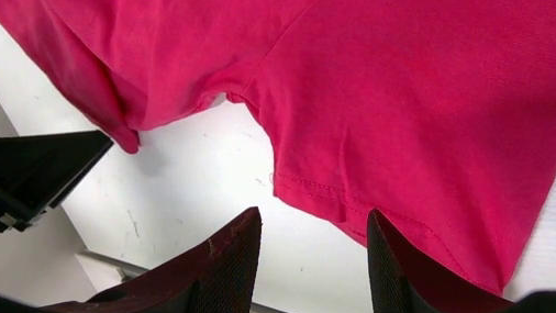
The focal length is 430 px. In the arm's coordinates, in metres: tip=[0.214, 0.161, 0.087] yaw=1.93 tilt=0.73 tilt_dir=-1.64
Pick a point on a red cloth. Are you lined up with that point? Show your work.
Red cloth: pixel (415, 49)
Going straight down, the gripper lands at: (411, 141)
Gap right in the picture ≈ -0.004 m
Gap up in the picture ≈ 0.040 m
Picture right, in the arm's axes = (cos(yaw), sin(yaw)) = (cos(1.93), sin(1.93)) = (-0.352, 0.936)
Picture up, in the arm's axes = (-sin(yaw), cos(yaw)) = (-0.936, -0.352)
Move = gap right × picture right + gap up × picture up = -0.004 × (-0.352, 0.936) + 0.040 × (-0.936, -0.352) = (-0.036, -0.018) m
Goal = tip + move = (0.214, 0.161) + (-0.036, -0.018) = (0.178, 0.143) m
Distance to move = √((-0.036)² + (-0.018)²) = 0.040 m
Lined up (within 0.02 m)? 0.040 ≥ 0.02, so no
